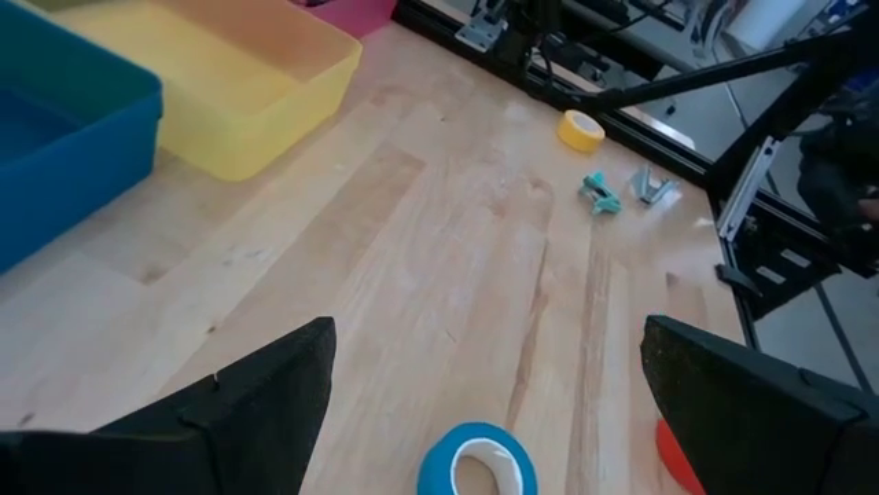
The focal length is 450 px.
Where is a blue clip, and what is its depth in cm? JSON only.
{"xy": [606, 200], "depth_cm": 49.8}
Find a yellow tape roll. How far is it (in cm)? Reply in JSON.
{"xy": [581, 132], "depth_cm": 57.3}
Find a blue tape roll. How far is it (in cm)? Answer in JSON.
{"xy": [477, 440], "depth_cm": 24.7}
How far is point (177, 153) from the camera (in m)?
0.330
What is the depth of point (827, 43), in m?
0.523
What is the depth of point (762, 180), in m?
0.613
